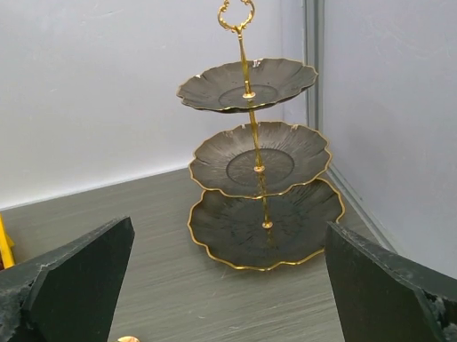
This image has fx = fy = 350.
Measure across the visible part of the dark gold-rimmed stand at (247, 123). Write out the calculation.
True span ≈ 33.2 cm
Edges: (223, 3), (276, 266)
Span in the image = √((276 - 223)² + (266 - 3)²) = 268 px
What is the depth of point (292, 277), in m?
0.489
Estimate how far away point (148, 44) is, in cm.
65.1
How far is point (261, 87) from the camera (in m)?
0.449
